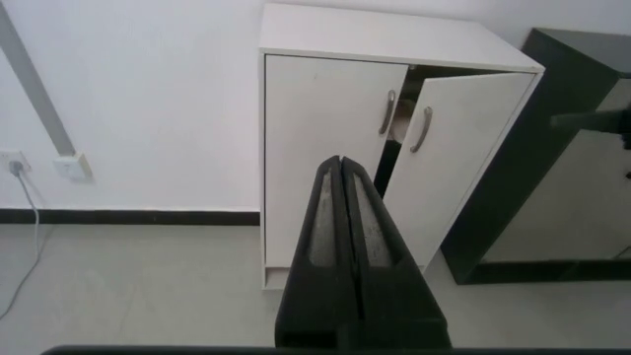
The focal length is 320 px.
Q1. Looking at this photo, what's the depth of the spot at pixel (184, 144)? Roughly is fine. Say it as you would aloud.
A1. eighty-one centimetres

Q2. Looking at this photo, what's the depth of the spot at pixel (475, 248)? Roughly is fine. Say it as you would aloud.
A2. eighty-seven centimetres

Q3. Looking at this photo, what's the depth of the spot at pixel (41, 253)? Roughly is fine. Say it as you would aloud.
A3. eighty-nine centimetres

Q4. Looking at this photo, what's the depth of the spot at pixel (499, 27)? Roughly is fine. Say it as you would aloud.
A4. seventy centimetres

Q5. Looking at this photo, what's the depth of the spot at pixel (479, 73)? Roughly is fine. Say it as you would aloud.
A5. fifty-one centimetres

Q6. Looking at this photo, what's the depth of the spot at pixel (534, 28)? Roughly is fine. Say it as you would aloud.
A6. sixty-nine centimetres

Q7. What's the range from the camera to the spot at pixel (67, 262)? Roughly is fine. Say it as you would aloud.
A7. eighty-eight centimetres

